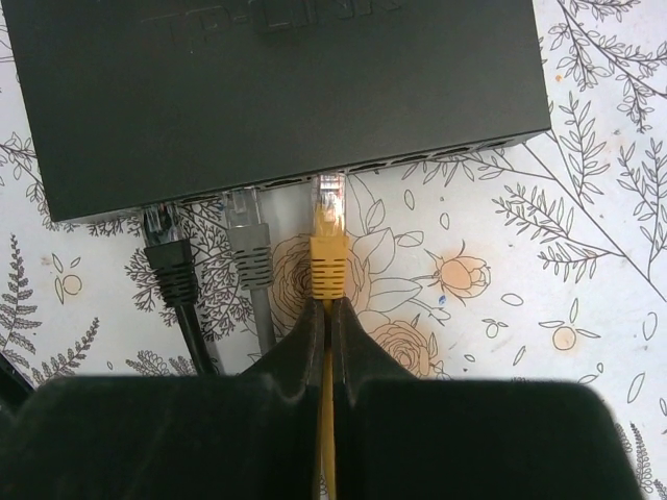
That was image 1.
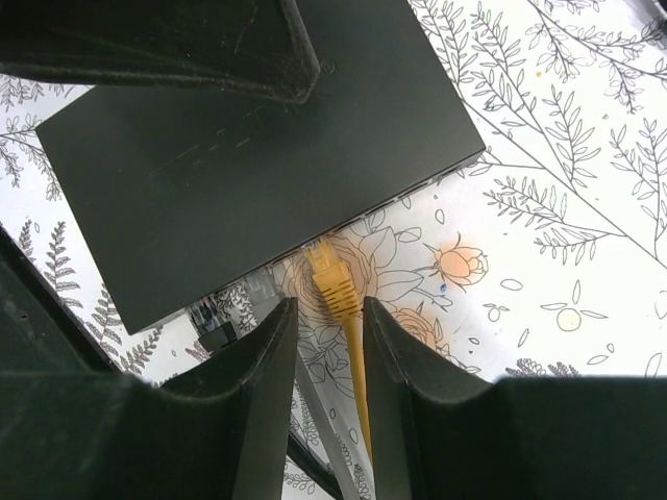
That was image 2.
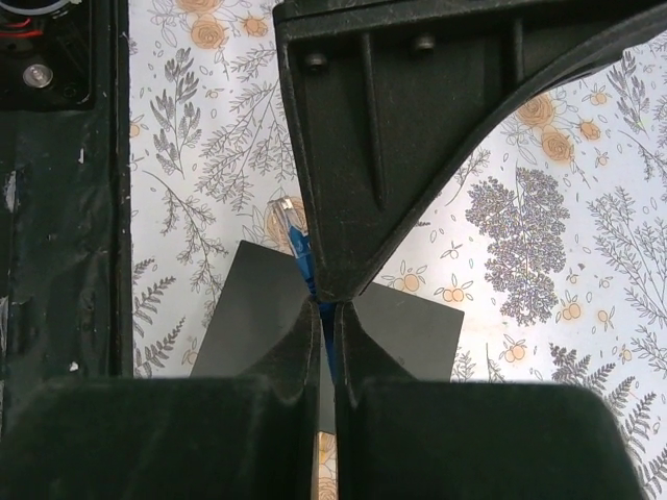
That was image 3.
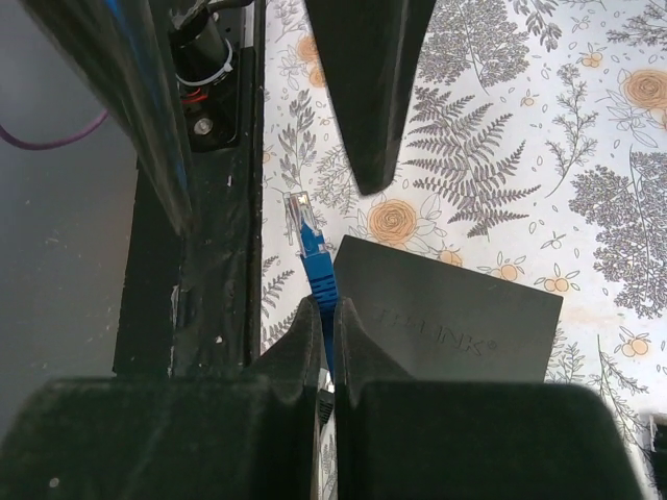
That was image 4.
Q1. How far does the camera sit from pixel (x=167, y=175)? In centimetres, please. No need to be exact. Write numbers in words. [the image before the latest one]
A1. thirty centimetres

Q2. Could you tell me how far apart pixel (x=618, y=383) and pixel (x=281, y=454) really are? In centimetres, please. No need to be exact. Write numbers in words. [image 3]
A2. thirty-five centimetres

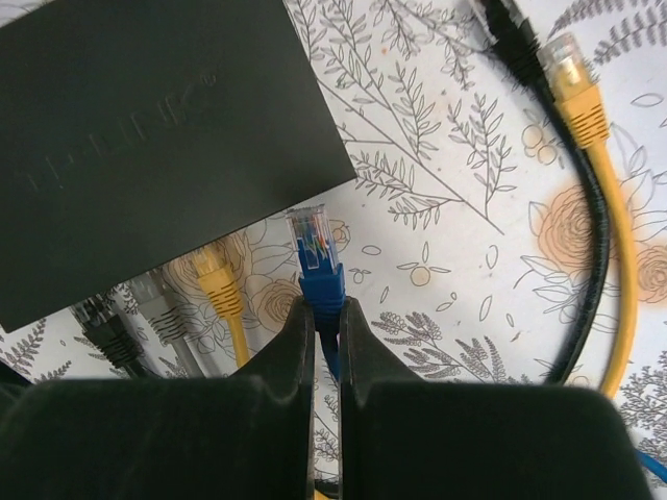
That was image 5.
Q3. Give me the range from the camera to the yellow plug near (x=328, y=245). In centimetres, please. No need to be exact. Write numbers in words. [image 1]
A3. fourteen centimetres

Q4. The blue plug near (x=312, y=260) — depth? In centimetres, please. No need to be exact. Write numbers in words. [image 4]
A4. fourteen centimetres

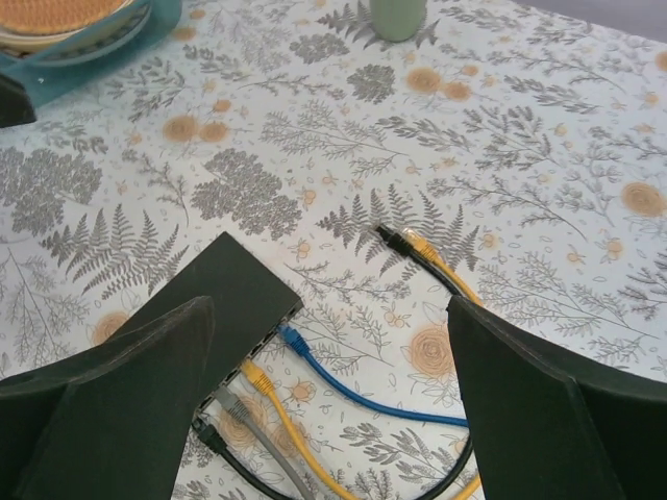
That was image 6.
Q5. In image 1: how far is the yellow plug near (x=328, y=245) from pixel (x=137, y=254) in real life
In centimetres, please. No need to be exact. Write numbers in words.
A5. seven centimetres

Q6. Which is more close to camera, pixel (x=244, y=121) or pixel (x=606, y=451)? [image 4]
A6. pixel (x=606, y=451)

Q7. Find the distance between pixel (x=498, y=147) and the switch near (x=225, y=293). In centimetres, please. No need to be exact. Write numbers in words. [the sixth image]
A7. thirty-two centimetres

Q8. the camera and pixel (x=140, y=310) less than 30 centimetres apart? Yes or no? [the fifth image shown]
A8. yes

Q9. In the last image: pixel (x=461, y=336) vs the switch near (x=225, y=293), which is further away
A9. the switch near (x=225, y=293)

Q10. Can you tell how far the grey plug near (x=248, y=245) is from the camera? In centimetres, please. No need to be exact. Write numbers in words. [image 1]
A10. fourteen centimetres

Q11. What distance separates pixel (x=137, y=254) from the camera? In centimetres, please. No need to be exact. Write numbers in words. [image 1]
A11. fifteen centimetres

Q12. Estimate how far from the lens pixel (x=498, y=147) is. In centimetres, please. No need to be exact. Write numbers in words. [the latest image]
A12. forty-four centimetres

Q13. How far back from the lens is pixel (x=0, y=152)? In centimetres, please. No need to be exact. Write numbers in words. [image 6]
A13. forty-seven centimetres

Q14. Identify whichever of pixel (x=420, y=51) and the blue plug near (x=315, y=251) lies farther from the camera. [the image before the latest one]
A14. pixel (x=420, y=51)

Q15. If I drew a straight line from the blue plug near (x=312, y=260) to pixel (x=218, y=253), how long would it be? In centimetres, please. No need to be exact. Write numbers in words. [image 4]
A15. twenty-five centimetres

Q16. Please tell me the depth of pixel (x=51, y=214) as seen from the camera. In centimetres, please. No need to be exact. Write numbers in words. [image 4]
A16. forty-two centimetres

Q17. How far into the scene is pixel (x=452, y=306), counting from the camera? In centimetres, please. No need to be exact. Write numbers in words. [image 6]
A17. fourteen centimetres

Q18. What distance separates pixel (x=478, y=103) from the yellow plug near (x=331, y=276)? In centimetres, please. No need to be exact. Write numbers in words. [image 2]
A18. nine centimetres

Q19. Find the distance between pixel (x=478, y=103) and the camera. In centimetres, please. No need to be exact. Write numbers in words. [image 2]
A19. sixteen centimetres

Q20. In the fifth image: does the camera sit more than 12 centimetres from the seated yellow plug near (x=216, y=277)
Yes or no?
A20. yes

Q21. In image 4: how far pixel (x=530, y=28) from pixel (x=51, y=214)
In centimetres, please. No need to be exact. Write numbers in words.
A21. fifty-one centimetres

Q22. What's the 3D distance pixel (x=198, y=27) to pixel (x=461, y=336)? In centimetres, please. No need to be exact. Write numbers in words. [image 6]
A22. fifty-six centimetres

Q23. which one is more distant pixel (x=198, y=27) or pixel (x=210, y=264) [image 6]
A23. pixel (x=198, y=27)

